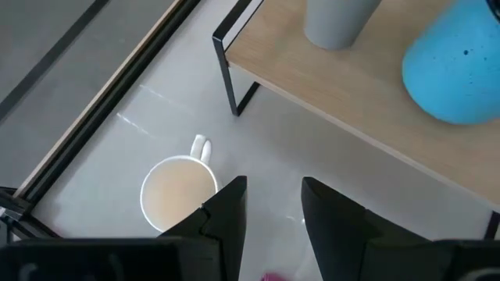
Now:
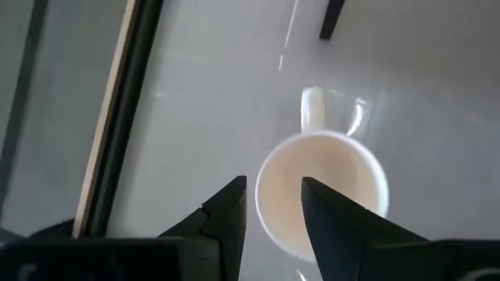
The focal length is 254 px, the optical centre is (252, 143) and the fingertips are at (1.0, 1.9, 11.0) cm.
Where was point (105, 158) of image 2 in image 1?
[61, 153]
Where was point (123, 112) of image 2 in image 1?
[92, 121]
